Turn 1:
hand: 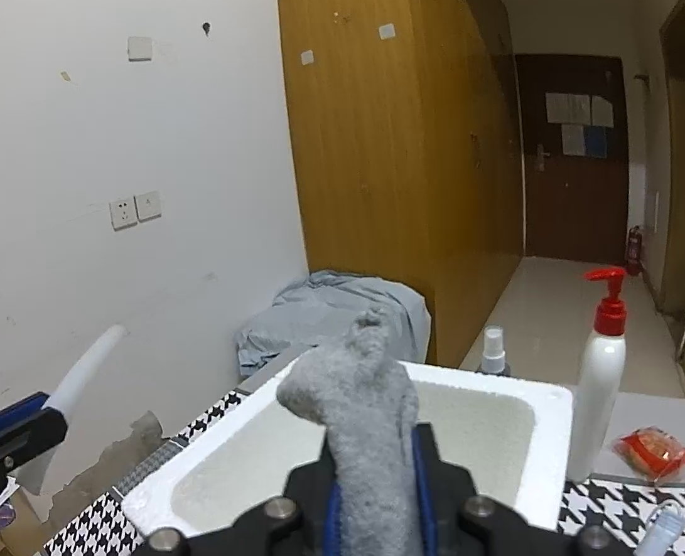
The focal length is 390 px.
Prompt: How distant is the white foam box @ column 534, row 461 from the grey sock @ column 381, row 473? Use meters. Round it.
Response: 0.1

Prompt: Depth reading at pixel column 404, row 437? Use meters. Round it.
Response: 0.1

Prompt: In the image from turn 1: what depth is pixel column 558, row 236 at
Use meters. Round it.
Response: 3.3

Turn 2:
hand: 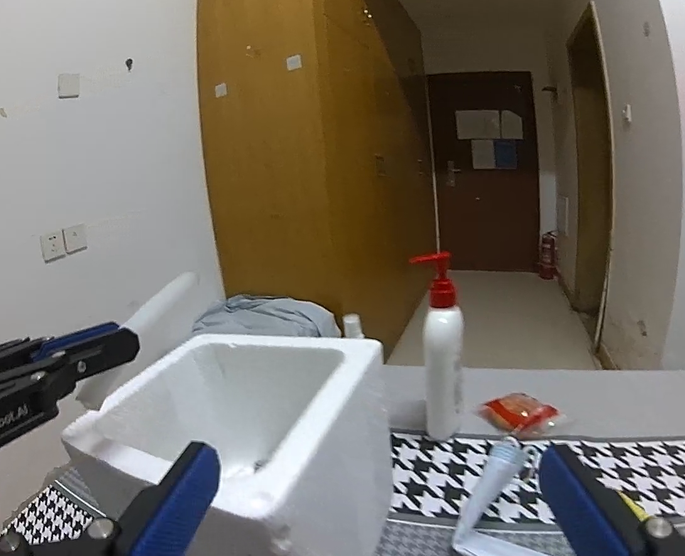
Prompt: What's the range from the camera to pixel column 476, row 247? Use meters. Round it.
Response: 3.7

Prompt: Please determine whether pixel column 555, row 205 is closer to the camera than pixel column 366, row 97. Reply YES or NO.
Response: NO

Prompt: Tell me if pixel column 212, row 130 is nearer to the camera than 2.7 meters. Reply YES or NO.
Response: YES

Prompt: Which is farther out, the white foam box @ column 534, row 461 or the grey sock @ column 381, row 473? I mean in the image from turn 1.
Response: white foam box

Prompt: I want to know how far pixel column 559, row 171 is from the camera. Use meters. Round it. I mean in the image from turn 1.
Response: 3.1

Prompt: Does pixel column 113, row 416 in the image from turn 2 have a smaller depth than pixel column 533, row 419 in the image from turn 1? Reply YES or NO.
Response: NO

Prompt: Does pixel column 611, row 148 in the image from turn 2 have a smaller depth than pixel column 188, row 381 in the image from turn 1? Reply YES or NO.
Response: NO

